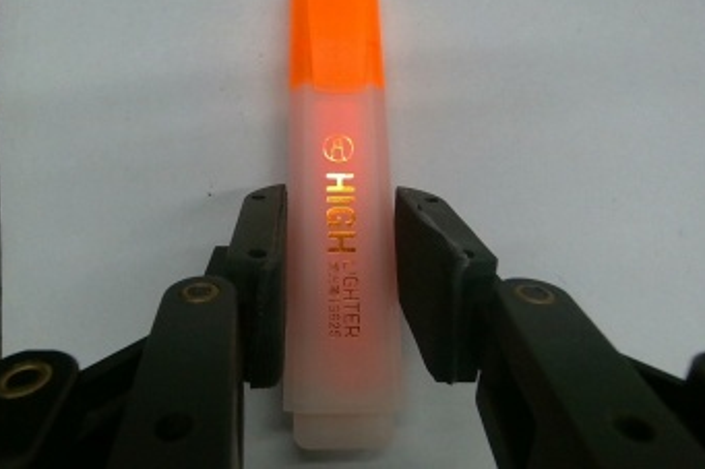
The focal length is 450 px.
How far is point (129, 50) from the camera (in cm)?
12.3
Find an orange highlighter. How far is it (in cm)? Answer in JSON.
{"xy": [342, 381], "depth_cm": 8.7}
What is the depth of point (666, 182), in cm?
12.2
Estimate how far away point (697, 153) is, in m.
0.125
